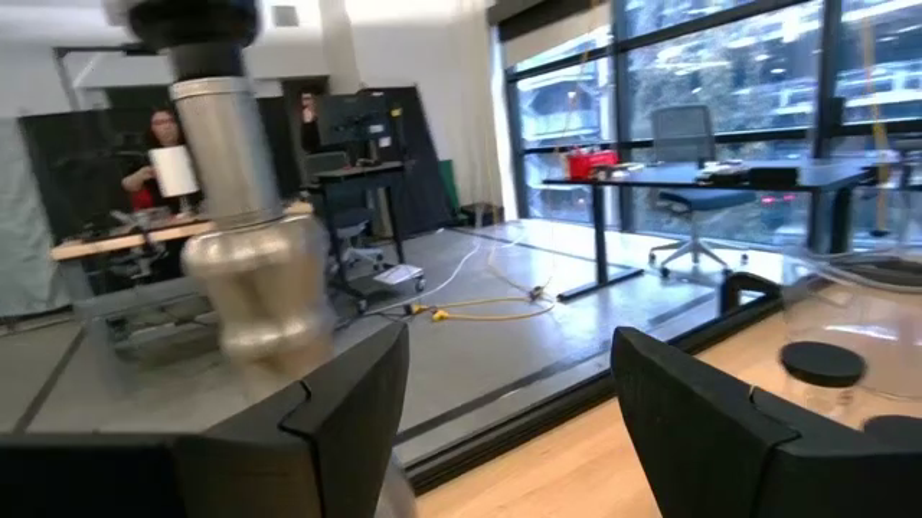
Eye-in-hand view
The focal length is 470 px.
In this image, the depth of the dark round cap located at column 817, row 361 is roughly 11.8 inches.
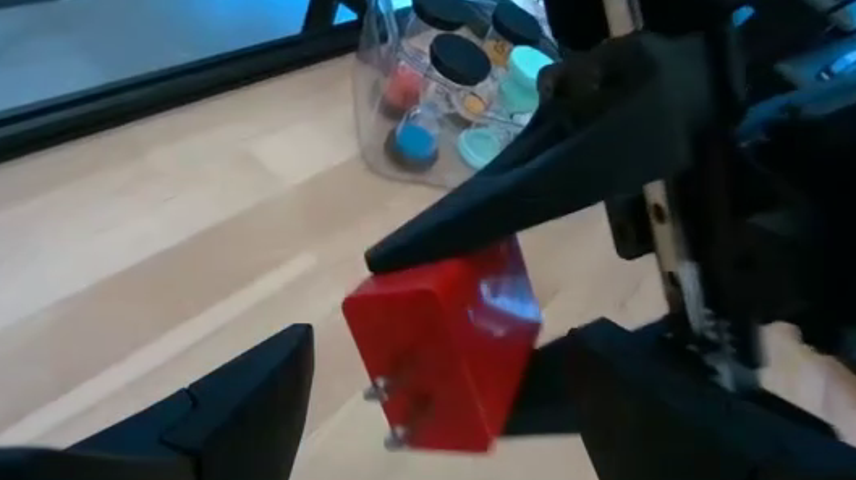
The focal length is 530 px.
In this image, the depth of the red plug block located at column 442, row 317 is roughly 4.6 inches.
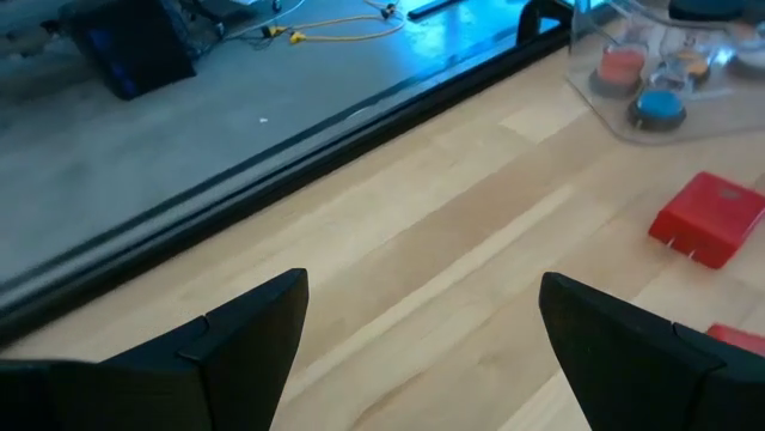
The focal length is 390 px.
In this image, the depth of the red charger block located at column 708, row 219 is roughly 9.7 inches.
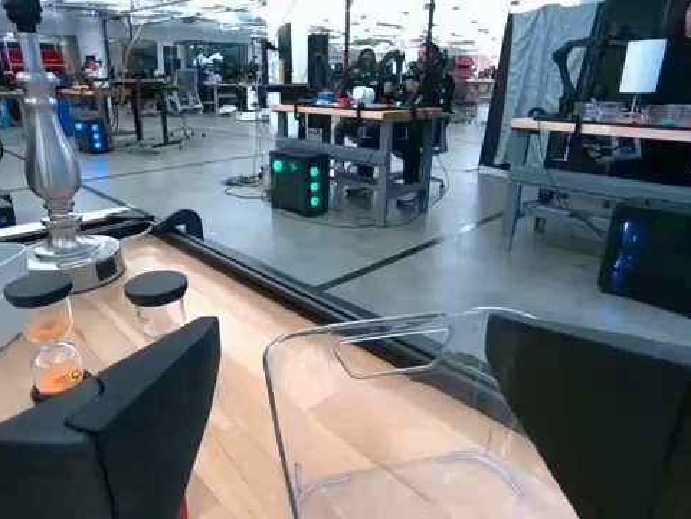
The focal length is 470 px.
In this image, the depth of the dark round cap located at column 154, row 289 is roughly 13.6 inches.
